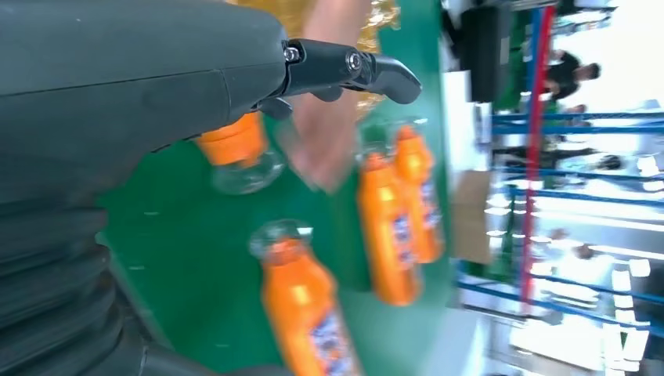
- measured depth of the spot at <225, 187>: 0.32 m.
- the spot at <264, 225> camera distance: 0.37 m.
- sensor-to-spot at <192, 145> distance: 0.30 m.
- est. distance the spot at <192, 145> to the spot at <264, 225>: 0.12 m.
